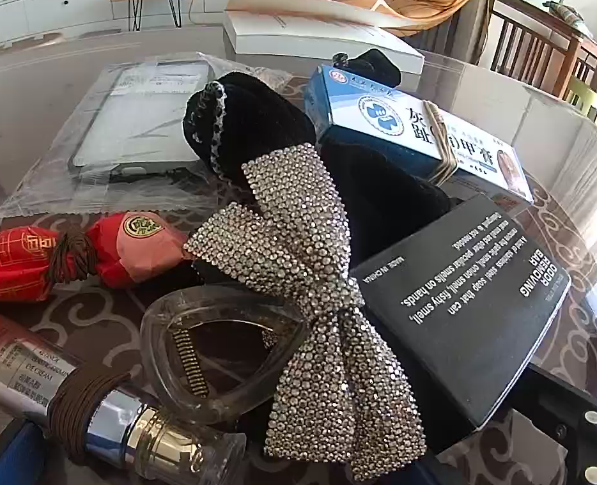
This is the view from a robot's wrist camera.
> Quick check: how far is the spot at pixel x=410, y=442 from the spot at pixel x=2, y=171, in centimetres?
24.1
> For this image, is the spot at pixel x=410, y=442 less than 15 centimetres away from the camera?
yes
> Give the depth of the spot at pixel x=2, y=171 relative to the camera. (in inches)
7.2
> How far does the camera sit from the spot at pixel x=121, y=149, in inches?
7.4
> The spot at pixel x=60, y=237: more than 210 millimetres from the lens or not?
no
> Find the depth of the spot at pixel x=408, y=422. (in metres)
0.081
